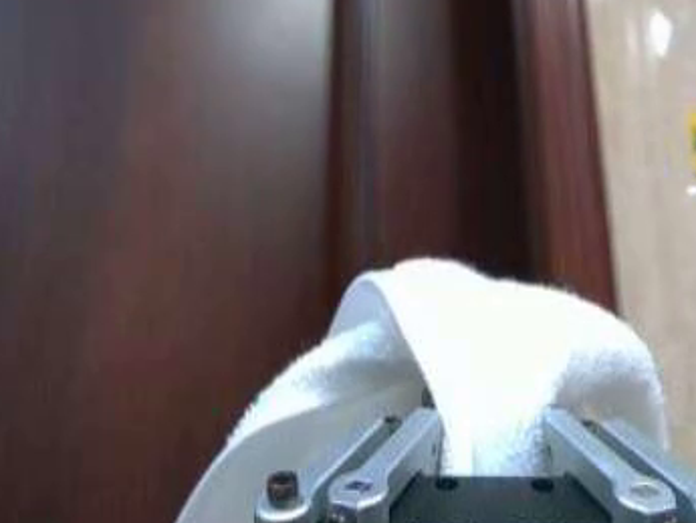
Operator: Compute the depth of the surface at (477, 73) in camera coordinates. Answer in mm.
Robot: approximately 653mm
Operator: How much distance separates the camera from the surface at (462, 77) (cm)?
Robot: approximately 65.7cm
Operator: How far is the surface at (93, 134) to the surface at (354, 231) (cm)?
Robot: approximately 21.0cm
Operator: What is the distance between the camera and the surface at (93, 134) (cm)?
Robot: approximately 52.4cm
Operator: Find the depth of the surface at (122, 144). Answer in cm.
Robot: approximately 53.0cm
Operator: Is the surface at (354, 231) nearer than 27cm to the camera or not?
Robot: no
